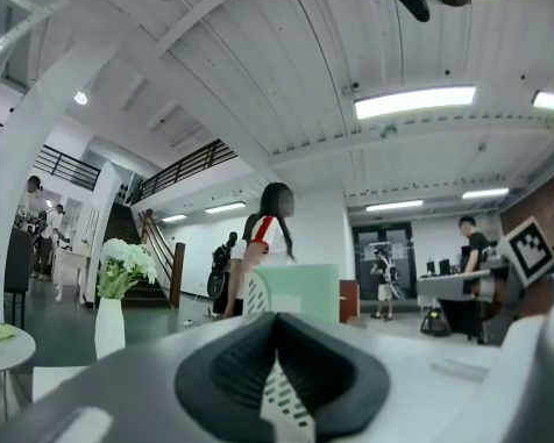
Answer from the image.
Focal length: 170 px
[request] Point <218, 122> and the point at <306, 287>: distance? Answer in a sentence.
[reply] The distance is about 6.8 feet.
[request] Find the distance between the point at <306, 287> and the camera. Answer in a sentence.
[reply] The camera is 1.0 feet from the point at <306, 287>.
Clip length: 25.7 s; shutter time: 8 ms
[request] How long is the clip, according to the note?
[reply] The clip is 25.7 s long.
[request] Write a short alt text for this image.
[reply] A wide-angle view from a gripper camera shows a white-ceilinged indoor space with several people, a staircase and a vase of white flowers.
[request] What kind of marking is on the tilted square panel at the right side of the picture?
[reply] It has a blocky black and white pattern, like a printed square marker.
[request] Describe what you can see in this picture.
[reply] A dark gripper reaches over a pale surface in a large room, with a long-haired person in the middle, flowers in a white vase and stairs to the left, and a person in a dark top near a desk to the right.
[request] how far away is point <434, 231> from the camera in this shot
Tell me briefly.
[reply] Roughly 13.0 feet from the viewpoint.
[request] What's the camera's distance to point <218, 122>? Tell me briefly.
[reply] Approximately 5.9 feet.
